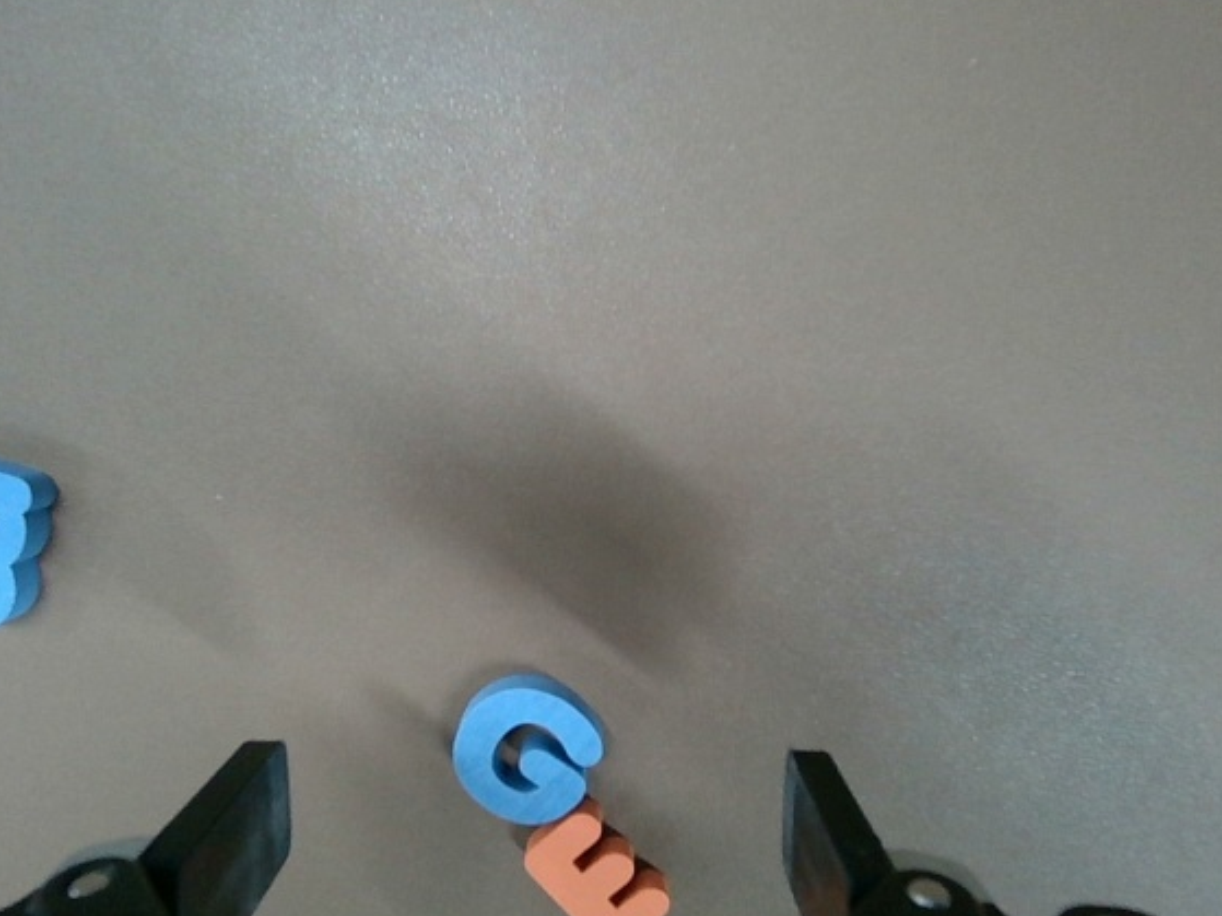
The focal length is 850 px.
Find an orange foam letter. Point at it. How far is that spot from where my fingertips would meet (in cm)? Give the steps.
Where the fingertips would meet: at (537, 791), depth ~ 16.4 cm
Orange foam letter: at (615, 897), depth ~ 19.6 cm
Ahead = object depth - fingertip depth = 19.6 - 16.4 = 3.2 cm
Right of the fingertips ~ 1.6 cm
Down from the fingertips ~ 3.7 cm
Total distance = sqrt(ahead**2 + right**2 + down**2) = sqrt(3.2**2 + 1.6**2 + 3.7**2) = 5.1 cm
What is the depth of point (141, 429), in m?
0.185
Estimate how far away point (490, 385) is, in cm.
18.1
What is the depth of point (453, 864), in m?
0.199
